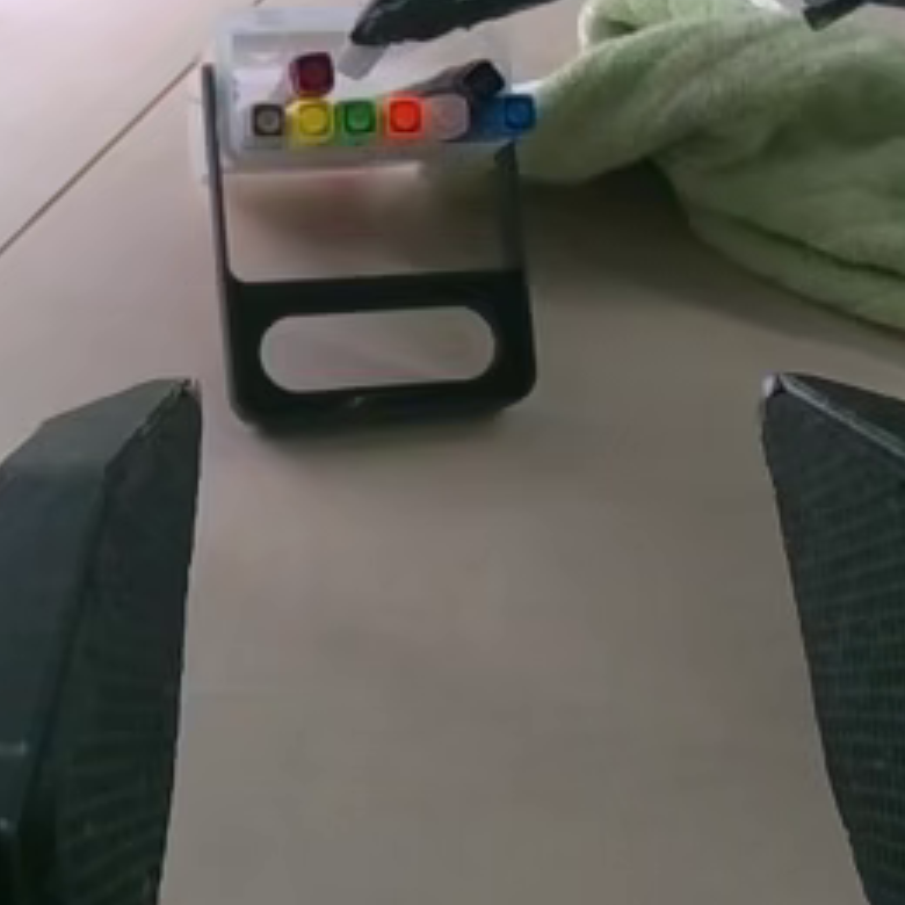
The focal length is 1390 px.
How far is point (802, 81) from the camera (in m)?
0.39
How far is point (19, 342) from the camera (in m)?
0.36
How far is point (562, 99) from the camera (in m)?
0.39
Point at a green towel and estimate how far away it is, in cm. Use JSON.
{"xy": [809, 154], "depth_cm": 39.6}
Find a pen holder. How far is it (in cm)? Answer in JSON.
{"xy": [370, 224], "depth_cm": 41.1}
